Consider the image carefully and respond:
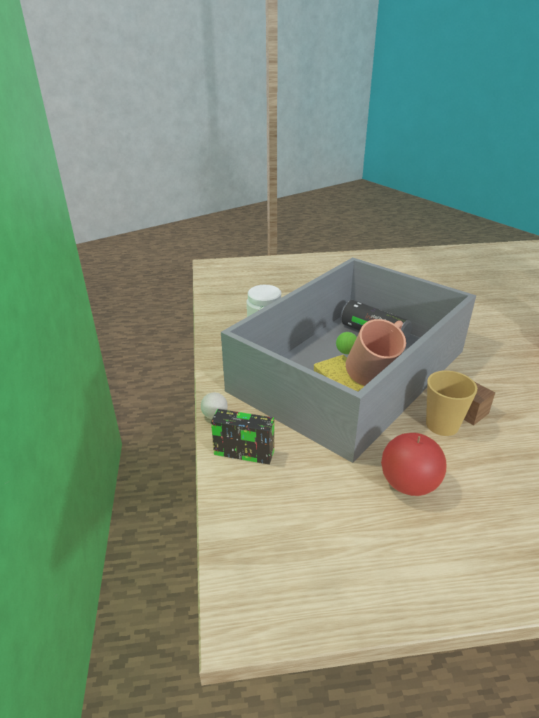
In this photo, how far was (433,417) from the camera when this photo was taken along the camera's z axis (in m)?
0.784

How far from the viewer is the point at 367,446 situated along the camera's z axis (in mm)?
772

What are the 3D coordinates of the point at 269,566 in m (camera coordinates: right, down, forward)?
(0.000, 0.246, 0.612)

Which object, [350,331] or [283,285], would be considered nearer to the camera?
[350,331]

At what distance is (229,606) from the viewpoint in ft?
1.877

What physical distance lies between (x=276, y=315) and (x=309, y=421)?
8.69 inches

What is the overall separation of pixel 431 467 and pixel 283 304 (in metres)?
0.390

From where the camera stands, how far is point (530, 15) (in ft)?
9.159

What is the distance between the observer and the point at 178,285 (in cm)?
263.4

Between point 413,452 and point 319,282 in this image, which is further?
point 319,282

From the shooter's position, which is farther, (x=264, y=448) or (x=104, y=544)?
(x=104, y=544)

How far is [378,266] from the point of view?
101.9 cm

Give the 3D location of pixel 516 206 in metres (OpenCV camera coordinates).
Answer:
(1.532, -0.948, 3.214)

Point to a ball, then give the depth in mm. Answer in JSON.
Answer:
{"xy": [345, 342], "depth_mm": 872}

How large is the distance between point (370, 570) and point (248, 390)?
0.341 metres

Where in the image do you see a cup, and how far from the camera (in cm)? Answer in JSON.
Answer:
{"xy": [446, 408], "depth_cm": 75.7}

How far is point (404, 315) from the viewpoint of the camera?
1.024m

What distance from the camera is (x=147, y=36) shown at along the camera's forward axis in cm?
279.3

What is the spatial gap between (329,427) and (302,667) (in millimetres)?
310
